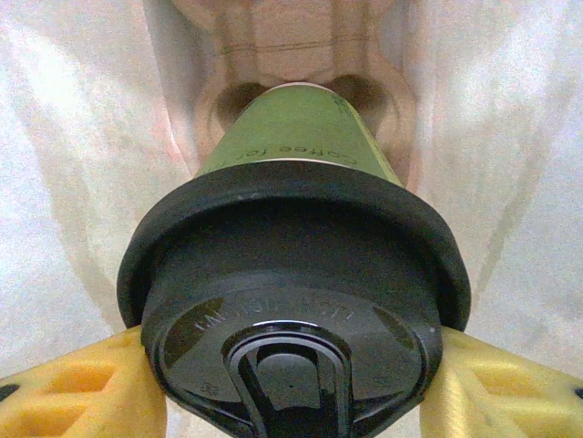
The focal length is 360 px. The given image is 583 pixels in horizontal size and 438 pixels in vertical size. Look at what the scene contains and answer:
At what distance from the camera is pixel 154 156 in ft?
0.477

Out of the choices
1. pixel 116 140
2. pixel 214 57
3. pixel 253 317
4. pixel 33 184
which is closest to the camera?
pixel 253 317

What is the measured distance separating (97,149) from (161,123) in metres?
0.049

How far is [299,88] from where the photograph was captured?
0.495ft

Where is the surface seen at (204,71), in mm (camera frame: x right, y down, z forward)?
(-41, -72, 173)

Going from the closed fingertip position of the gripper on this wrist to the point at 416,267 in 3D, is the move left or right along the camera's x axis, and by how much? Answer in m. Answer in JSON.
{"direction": "right", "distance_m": 0.024}

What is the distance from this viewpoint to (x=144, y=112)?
14.0cm

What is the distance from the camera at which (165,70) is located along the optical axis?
156mm

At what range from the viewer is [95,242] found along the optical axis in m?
0.106

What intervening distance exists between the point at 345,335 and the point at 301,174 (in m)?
0.030

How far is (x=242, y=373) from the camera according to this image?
0.071m

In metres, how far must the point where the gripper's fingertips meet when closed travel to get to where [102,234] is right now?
0.067

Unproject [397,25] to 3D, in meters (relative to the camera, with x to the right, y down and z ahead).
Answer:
(0.049, -0.087, 0.160)

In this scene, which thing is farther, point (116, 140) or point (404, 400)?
point (116, 140)

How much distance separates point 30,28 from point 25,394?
0.271ft

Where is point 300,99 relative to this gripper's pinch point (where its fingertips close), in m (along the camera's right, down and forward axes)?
(0.002, -0.077, 0.037)

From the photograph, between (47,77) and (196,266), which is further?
(47,77)

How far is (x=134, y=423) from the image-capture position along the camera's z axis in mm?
60

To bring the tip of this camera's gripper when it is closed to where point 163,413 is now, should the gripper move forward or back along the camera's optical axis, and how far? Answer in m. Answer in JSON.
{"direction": "back", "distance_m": 0.024}

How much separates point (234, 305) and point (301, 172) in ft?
0.087

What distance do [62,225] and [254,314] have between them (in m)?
0.064

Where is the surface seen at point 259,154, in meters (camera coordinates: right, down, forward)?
(-0.007, -0.015, 0.084)

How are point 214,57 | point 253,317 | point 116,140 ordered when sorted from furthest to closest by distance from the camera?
point 214,57 → point 116,140 → point 253,317

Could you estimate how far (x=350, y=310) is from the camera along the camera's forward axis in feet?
0.198

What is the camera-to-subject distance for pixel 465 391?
62mm

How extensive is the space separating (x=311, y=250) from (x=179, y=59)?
0.140m

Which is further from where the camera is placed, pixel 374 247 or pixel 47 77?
pixel 47 77
